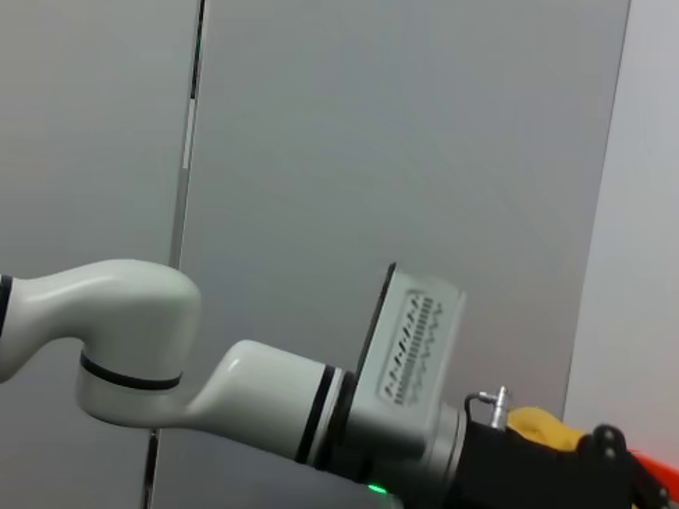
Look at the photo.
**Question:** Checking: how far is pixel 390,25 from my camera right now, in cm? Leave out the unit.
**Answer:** 76.2

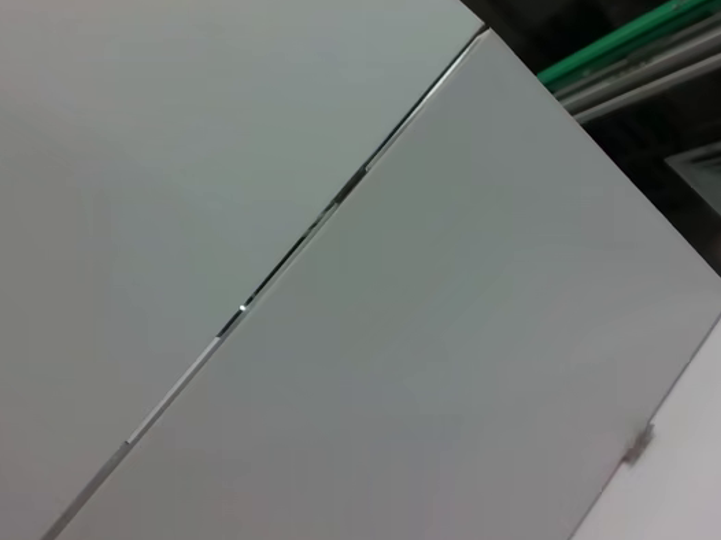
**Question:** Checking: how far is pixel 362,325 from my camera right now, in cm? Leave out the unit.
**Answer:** 76.5

